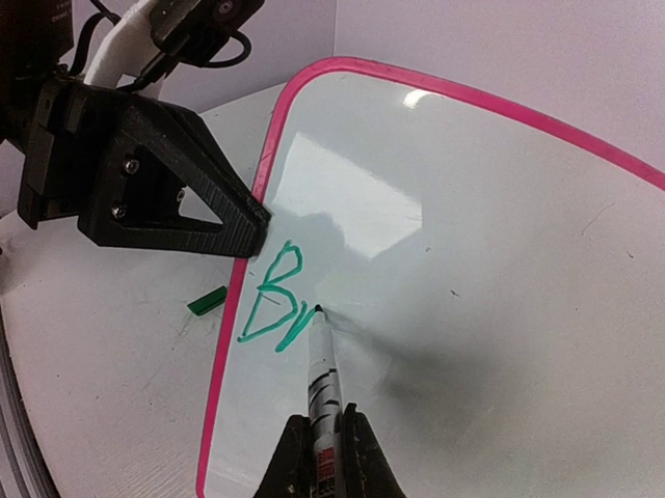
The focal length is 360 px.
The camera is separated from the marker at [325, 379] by 105 mm.
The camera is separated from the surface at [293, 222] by 135 mm.
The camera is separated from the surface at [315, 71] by 121 mm.
